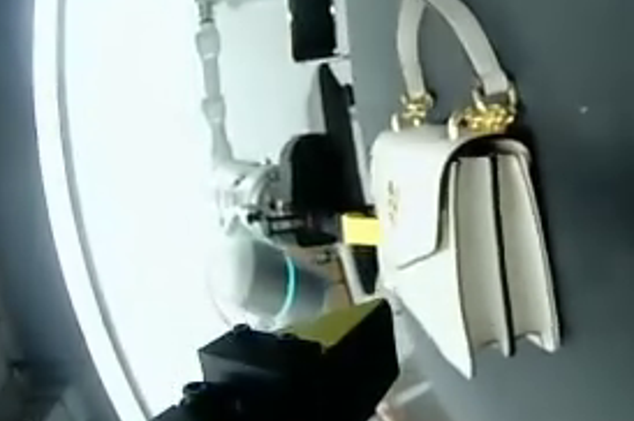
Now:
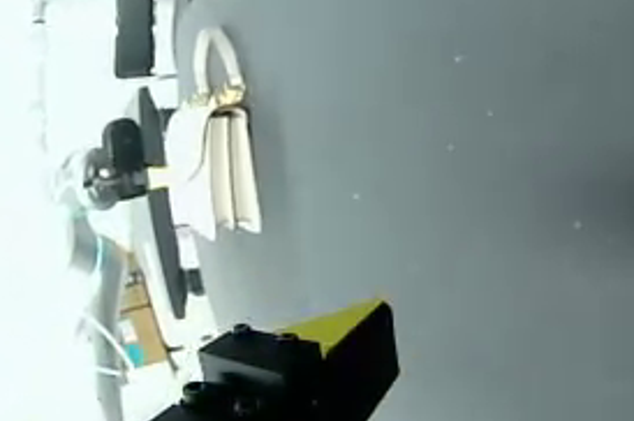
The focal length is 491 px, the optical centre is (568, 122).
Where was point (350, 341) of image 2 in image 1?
on the gripper
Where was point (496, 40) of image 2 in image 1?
out of view
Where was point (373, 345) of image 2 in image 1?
on the gripper
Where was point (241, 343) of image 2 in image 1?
on the gripper
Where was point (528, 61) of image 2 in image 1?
out of view
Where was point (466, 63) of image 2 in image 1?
out of view
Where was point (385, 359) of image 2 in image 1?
on the gripper
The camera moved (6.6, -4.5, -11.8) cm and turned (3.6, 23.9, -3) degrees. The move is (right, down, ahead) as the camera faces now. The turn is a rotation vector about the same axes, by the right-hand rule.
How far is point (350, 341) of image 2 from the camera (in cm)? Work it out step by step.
Match in image 1: it moves with the camera, so can't triangulate
Depth by eye ≈ 9.1 cm
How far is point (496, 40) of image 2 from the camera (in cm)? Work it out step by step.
Match in image 1: out of view, so can't triangulate
Depth by eye ≈ 23.6 cm
